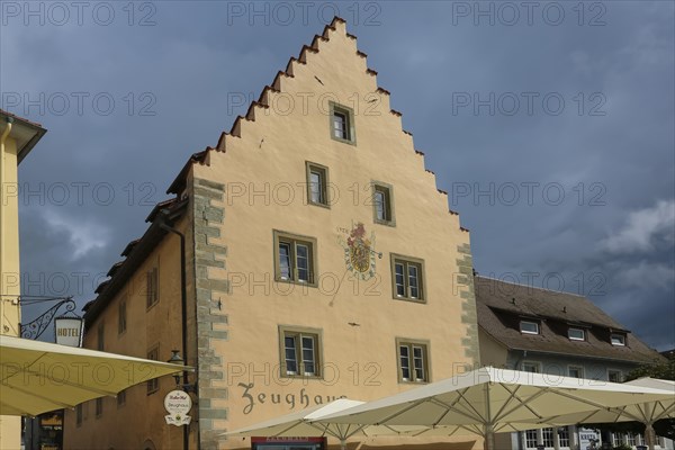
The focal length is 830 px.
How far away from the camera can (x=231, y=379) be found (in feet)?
60.5

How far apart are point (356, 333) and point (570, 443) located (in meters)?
15.8

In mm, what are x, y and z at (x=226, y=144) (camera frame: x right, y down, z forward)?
(-2668, -1936, 20031)

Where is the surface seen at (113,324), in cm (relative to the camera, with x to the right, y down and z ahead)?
(-730, 324, 2708)

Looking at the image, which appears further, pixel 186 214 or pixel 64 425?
pixel 64 425

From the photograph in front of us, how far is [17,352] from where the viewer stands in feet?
22.3

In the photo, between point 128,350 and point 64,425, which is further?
point 64,425

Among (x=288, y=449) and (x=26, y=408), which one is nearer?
(x=26, y=408)

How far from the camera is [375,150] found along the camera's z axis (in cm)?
2375

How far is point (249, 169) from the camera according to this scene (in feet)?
66.7

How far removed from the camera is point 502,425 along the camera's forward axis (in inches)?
680

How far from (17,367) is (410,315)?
16337mm

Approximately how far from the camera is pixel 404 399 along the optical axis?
1255cm

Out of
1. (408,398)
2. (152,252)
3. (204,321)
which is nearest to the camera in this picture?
(408,398)

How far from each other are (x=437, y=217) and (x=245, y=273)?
761 centimetres

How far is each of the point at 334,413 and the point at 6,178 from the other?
7.01 m

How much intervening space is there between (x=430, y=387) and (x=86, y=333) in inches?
894

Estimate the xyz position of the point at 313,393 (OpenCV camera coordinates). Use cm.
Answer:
(-58, 401, 1983)

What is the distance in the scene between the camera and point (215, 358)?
60.1 feet

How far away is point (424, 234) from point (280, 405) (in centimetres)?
746

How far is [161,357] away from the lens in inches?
800

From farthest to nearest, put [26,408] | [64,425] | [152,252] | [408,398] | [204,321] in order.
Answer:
[64,425] > [152,252] > [204,321] > [408,398] > [26,408]

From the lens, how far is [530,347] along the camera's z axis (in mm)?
31578
